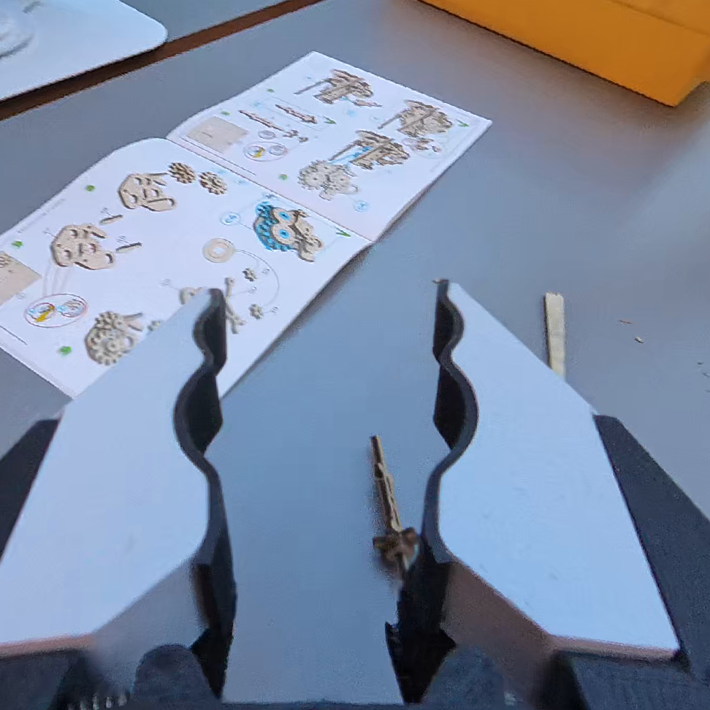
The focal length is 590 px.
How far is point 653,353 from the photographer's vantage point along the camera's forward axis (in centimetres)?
27.7

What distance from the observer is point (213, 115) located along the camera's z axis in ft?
1.148

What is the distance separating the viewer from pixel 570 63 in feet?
1.490

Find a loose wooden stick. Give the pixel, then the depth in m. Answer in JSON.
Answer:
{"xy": [554, 328], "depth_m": 0.273}

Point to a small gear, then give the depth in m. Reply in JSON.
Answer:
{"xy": [388, 506], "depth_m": 0.204}

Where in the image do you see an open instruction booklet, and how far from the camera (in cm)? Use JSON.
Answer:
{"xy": [210, 218], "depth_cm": 28.5}

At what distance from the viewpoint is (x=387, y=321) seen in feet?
0.880

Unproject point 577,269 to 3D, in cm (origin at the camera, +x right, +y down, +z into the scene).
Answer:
(11.4, -4.5, 30.8)

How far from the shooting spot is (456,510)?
0.256 ft

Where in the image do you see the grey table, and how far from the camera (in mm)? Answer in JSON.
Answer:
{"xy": [619, 248], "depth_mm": 322}

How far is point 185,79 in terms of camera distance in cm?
37.7

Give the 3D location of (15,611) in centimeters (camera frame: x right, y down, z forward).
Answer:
(-3.8, 2.8, 6.5)

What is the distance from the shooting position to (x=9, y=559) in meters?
0.070

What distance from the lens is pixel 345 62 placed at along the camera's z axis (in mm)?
418
